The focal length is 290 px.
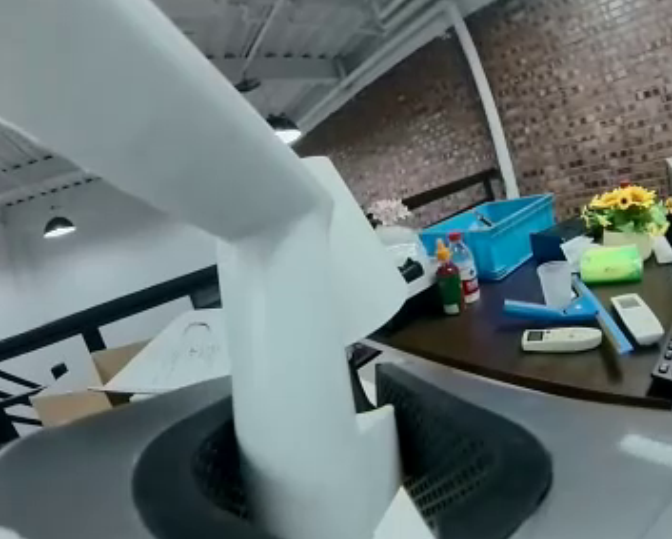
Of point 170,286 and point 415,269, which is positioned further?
point 170,286

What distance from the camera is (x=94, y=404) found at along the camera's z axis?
1.399 ft

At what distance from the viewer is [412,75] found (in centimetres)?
256.6

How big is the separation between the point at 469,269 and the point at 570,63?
7.291 feet

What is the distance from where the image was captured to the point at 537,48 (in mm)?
1573

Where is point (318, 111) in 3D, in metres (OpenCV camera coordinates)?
(-0.254, -2.355, 3.870)

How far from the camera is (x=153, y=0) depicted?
111.5cm

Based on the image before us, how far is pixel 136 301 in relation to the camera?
982 millimetres

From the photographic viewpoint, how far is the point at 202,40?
2.078 m

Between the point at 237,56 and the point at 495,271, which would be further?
the point at 237,56

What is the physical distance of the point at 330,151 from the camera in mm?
4142

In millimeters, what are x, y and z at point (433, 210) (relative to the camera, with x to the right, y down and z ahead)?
(1064, -628, 2994)

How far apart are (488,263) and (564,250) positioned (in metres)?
0.200

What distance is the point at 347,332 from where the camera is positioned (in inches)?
9.50

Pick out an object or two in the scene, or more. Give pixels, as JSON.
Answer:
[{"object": "white dustpan handle", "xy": [267, 301]}]

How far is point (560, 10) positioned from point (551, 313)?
248.4 centimetres

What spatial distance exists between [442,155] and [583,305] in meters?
2.698
